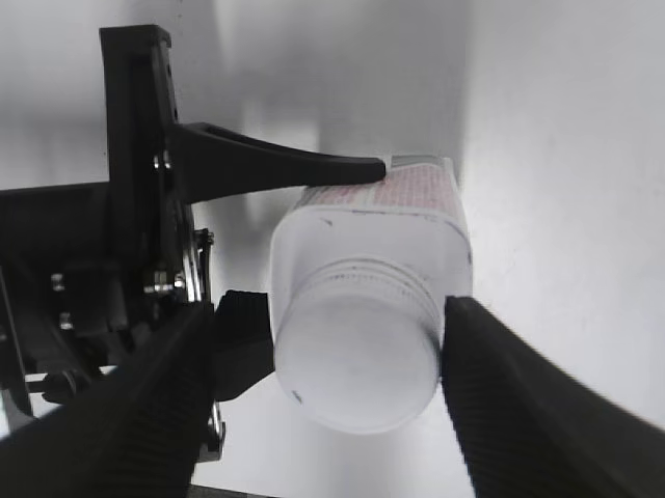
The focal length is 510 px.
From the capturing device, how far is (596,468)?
60mm

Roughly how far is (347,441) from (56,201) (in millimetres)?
207

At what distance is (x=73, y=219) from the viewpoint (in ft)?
0.49

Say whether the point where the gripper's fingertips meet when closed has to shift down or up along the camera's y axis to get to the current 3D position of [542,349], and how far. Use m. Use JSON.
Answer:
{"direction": "down", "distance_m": 0.032}

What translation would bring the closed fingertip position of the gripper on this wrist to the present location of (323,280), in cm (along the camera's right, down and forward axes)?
(-0.2, -1.3, 0.1)

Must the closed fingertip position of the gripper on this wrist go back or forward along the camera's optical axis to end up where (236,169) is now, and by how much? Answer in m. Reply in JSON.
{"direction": "forward", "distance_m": 0.041}

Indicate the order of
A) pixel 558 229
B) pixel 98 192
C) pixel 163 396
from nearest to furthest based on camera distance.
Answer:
pixel 163 396, pixel 98 192, pixel 558 229

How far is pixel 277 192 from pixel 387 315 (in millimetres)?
136

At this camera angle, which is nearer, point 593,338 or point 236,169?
point 236,169

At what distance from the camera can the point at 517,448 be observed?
0.262 feet

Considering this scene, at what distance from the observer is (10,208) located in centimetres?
15.1

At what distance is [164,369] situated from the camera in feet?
0.29

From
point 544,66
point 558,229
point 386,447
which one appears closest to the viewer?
point 544,66

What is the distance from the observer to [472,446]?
0.10 meters

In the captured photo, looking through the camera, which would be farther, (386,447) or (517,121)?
(386,447)

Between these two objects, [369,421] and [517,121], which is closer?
[369,421]

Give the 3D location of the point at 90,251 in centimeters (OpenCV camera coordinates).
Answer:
(-7.0, 0.6, 14.7)

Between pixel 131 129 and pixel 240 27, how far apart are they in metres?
0.08

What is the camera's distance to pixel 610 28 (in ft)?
0.62

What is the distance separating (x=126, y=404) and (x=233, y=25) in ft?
0.58

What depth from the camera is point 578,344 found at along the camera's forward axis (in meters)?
0.24

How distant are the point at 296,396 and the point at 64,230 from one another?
3.30 inches

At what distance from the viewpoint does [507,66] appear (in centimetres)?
20.1

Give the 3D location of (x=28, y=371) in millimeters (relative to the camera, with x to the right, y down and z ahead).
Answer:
(-94, 44, 158)

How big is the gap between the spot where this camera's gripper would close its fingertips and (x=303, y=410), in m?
0.02

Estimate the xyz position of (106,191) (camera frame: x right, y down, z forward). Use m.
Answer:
(-0.070, -0.012, 0.157)
